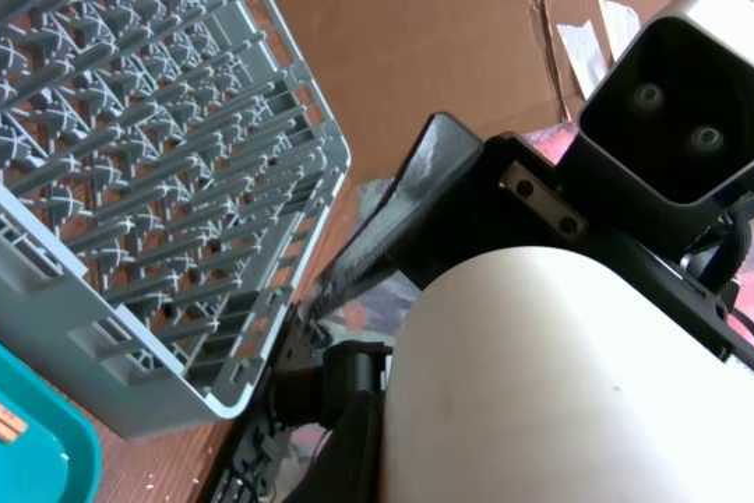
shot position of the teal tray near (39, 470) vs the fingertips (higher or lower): Lower.
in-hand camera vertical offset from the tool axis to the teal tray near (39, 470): Down by 8 inches.
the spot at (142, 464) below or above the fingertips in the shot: Below.
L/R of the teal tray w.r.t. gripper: Left.
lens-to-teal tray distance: 12 inches.
